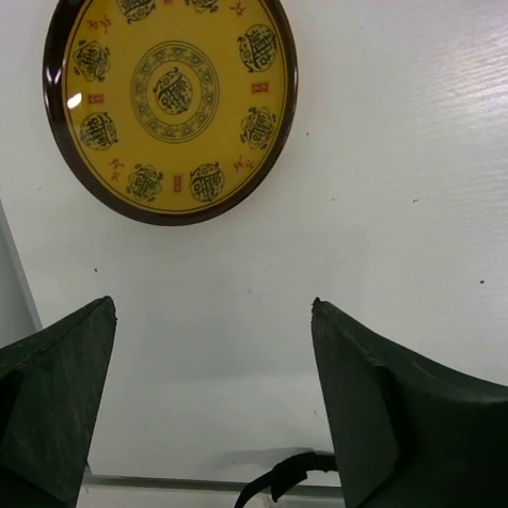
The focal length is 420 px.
the yellow plate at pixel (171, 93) less than 0.07 m from the end effector fingertips
(yes/no)
No.
